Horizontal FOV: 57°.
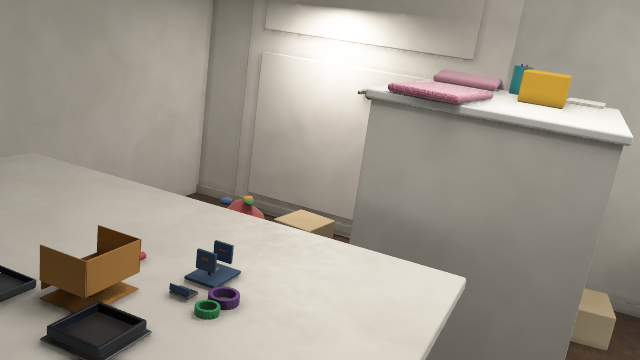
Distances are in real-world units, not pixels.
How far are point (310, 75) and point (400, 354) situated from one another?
10.195 feet

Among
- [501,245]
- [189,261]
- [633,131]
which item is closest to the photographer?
[189,261]

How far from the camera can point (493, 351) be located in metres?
2.150

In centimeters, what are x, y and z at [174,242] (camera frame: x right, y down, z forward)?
(-44.7, 19.2, 180.8)

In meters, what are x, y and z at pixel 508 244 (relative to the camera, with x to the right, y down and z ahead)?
(0.659, 0.225, 2.055)

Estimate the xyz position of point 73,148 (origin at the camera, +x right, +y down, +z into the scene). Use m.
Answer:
(-1.488, -0.190, 3.550)

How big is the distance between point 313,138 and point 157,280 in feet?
9.344

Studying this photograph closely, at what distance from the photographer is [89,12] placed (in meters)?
3.425

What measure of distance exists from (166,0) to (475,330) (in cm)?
302.4

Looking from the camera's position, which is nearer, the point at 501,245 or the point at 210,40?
the point at 501,245

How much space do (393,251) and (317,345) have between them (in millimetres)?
944

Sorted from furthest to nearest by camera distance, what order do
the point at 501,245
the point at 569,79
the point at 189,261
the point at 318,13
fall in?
the point at 318,13 → the point at 569,79 → the point at 501,245 → the point at 189,261

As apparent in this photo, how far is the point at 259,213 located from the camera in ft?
13.773

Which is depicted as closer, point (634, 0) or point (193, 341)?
point (193, 341)

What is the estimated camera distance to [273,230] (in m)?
2.022

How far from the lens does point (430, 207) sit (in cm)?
214.7

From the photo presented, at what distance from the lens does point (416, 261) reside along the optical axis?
2.209 m

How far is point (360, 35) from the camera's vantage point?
402.2 cm

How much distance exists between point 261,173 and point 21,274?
3.148 metres

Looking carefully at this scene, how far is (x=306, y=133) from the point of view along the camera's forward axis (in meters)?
4.331

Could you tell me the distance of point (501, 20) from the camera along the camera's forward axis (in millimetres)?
3649

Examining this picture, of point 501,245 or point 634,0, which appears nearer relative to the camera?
point 501,245

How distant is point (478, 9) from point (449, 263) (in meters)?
2.111
